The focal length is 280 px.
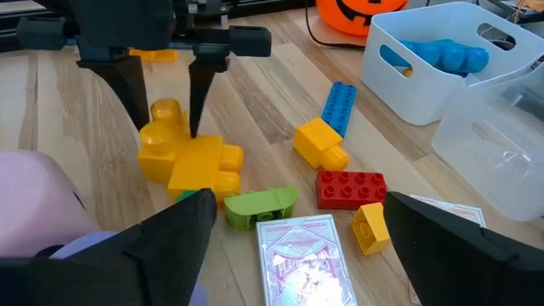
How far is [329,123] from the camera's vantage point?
0.325 metres

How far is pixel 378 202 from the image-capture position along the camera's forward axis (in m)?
0.256

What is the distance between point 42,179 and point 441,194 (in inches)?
13.31

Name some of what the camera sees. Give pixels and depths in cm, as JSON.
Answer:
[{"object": "card", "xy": [305, 256], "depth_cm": 21.8}, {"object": "red block", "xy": [352, 187], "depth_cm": 25.8}]

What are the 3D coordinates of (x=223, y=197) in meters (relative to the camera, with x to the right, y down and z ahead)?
(-0.042, 0.038, 0.243)

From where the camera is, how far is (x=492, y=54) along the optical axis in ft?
1.310

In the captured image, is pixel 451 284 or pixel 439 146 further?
pixel 439 146

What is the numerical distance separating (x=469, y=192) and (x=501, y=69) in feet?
0.731

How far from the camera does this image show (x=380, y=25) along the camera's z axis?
1.204ft

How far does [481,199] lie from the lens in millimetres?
287

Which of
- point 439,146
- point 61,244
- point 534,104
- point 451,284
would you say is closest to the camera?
point 451,284

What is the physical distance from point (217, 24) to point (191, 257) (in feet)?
1.523

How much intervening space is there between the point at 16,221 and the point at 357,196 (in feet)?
0.795

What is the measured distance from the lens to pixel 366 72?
1.275ft

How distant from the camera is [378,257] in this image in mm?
241

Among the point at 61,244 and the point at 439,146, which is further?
the point at 439,146

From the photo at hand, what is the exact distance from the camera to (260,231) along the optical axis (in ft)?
0.750

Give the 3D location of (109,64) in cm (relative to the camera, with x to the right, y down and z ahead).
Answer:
(-12.4, -6.7, 21.5)
